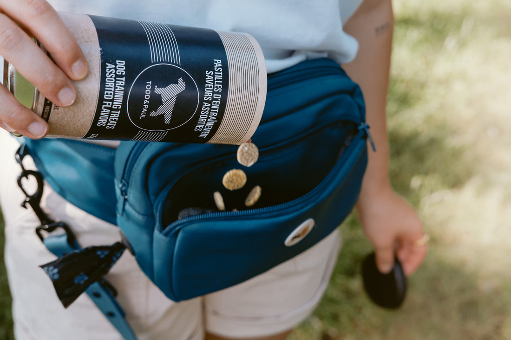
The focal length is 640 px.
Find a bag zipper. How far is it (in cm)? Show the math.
Location: (254, 210)
Edges: (158, 227), (366, 135)
Size in the image = sqrt((366 - 158)^2 + (227 - 135)^2) = 227 px
True size ≈ 18.3 cm
Depth = focal length * true size / size in the image = 640 * 18.3 / 227 = 51.6 cm
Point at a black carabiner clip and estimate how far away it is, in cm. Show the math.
Location: (34, 196)
Edges: (25, 169), (44, 224)
Size in the image = sqrt((44 - 25)^2 + (224 - 169)^2) = 58 px
True size ≈ 4.7 cm
Depth = focal length * true size / size in the image = 640 * 4.7 / 58 = 51.9 cm
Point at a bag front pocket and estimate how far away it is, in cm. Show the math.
Location: (271, 221)
Edges: (155, 270), (365, 148)
Size in the image = sqrt((365 - 155)^2 + (270 - 148)^2) = 243 px
True size ≈ 19.9 cm
Depth = focal length * true size / size in the image = 640 * 19.9 / 243 = 52.4 cm
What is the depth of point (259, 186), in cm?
52.2
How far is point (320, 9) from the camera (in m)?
0.520
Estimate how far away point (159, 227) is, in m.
0.482
